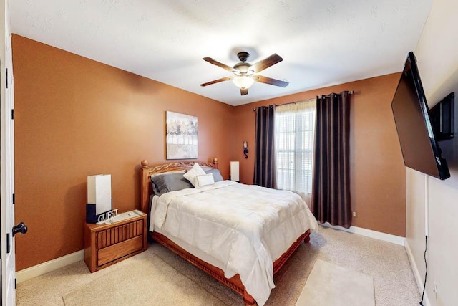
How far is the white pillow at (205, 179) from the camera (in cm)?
317.4
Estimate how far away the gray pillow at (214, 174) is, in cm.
371.1
